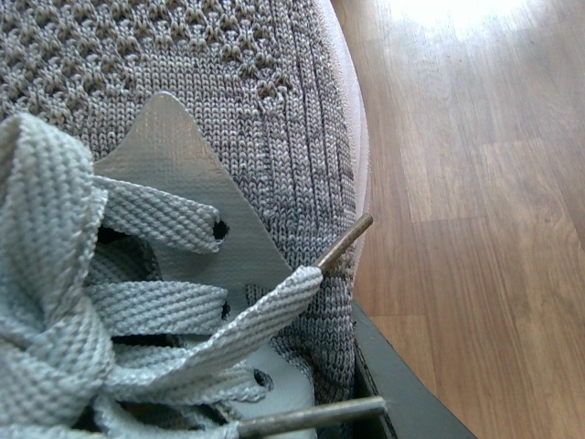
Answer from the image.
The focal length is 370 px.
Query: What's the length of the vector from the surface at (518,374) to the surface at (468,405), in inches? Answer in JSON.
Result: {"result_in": 3}
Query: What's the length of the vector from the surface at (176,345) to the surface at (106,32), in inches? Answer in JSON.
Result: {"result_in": 3}
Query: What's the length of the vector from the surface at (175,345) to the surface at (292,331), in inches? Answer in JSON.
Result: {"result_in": 1}
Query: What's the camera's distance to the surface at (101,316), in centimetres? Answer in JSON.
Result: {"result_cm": 6}
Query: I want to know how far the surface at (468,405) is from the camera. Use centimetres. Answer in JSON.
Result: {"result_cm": 44}
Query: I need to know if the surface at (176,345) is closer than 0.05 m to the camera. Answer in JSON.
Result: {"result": false}
